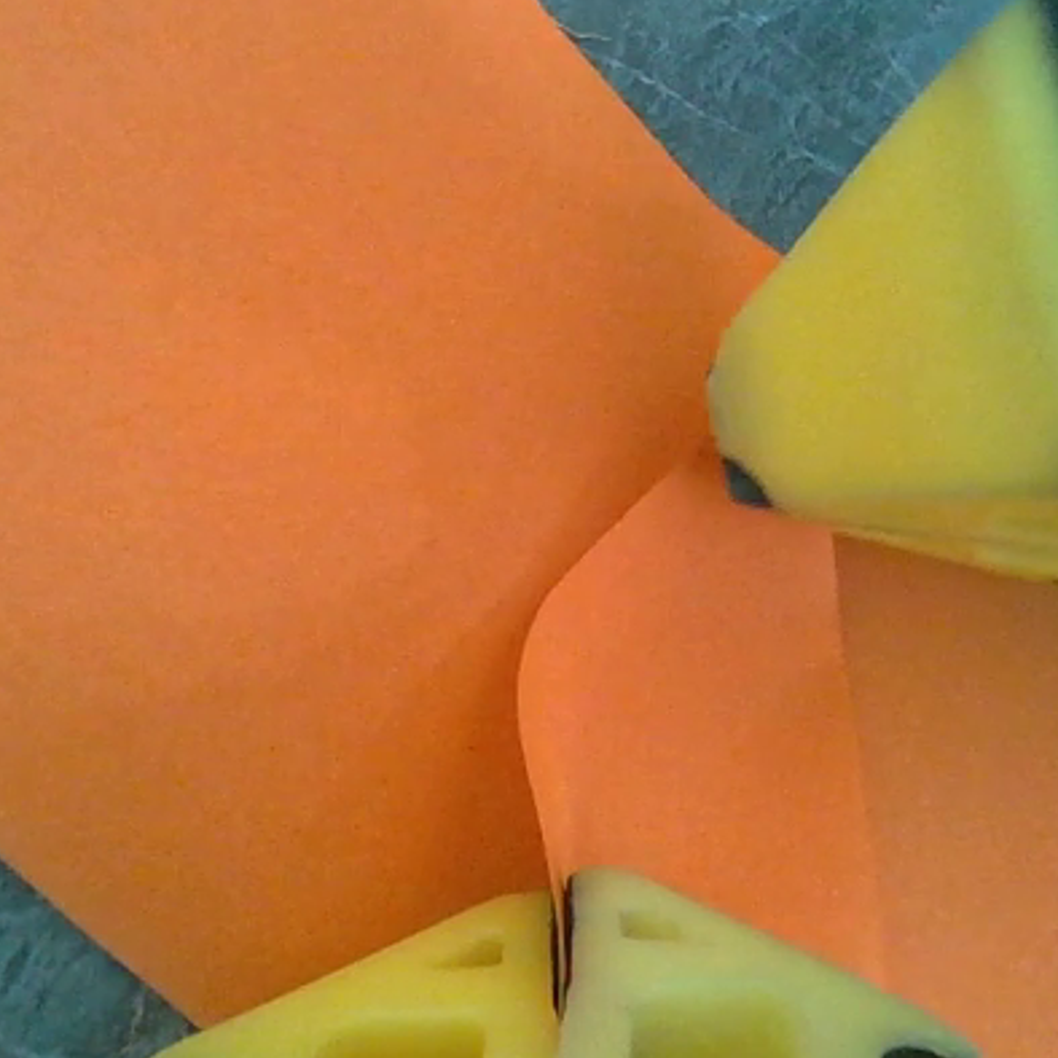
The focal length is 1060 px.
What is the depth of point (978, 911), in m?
0.12
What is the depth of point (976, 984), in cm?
11.3
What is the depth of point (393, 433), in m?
0.10
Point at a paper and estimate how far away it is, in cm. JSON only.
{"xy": [224, 307], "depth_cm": 9.5}
